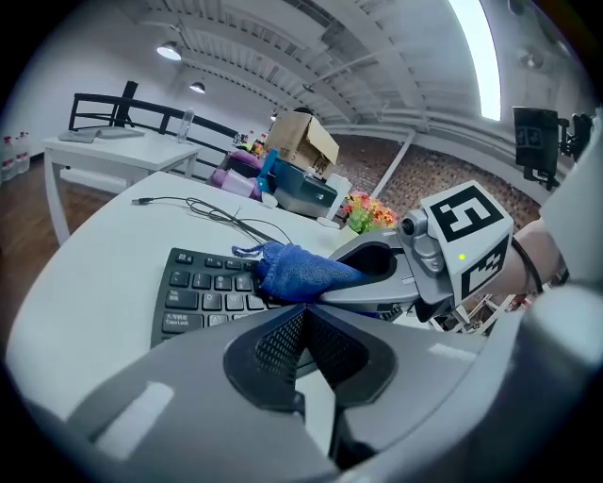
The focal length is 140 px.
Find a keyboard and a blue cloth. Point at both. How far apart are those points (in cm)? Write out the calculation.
Keyboard: pixel (203, 289), depth ~ 10.2 cm
Blue cloth: pixel (296, 275), depth ~ 12.4 cm
Offset across the image ~ 7.8 cm
Depth offset = 12.4 - 10.2 = 2.2 cm
Distance = sqrt(offset across the image**2 + depth offset**2) = sqrt(7.8**2 + 2.2**2) = 8.1 cm
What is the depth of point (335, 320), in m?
0.08
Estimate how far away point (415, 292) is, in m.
0.10
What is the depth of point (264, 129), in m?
4.11
